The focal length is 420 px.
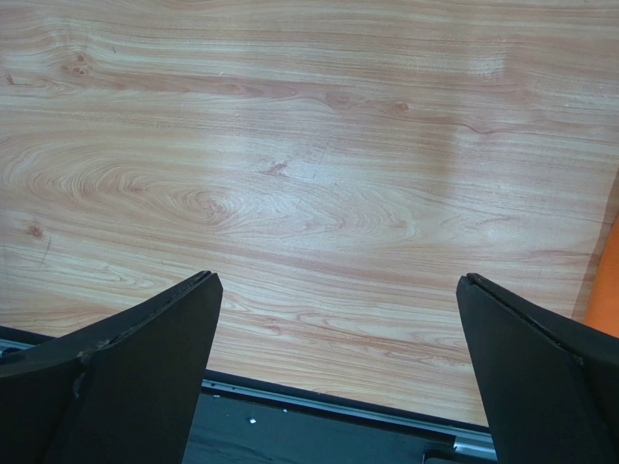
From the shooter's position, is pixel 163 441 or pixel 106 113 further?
pixel 106 113

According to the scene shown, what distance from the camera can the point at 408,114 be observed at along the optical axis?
0.304m

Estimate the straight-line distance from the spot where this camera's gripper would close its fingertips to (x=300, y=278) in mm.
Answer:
215

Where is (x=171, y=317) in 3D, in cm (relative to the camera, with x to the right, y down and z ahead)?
(-3.6, 2.3, 11.2)

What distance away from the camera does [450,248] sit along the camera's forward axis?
1.054ft

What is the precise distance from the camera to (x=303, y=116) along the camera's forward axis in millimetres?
326

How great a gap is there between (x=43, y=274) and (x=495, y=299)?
1.509ft

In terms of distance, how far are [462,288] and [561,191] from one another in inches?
8.06

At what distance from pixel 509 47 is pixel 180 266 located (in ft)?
1.061

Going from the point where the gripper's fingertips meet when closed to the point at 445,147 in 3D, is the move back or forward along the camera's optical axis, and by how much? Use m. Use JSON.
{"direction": "forward", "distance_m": 0.154}

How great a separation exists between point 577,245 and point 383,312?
15.8cm

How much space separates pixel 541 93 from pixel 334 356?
0.268 metres

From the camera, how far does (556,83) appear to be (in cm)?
27.3

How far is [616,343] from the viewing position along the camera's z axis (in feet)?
0.253

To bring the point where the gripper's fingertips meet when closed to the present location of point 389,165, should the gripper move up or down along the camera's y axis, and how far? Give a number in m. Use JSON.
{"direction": "up", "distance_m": 0.068}

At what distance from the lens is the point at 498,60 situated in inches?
10.99

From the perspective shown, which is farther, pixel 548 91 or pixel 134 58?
pixel 134 58

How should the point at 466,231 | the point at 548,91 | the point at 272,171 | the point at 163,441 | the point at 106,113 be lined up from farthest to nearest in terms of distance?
the point at 106,113, the point at 272,171, the point at 466,231, the point at 548,91, the point at 163,441

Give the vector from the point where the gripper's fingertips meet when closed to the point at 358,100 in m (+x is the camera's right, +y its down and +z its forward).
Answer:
(0.028, -0.116, 0.162)

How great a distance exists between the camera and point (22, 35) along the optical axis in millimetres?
373

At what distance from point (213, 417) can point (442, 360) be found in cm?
23.7

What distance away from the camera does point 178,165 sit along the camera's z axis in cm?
36.6

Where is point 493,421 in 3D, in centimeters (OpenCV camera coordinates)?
(5.1, 5.3, 11.2)

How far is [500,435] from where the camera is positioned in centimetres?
10.8

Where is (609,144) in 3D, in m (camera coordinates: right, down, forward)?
(0.209, -0.061, 0.273)

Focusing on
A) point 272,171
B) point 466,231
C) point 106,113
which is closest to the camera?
point 466,231

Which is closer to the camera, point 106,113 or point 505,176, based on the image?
point 505,176
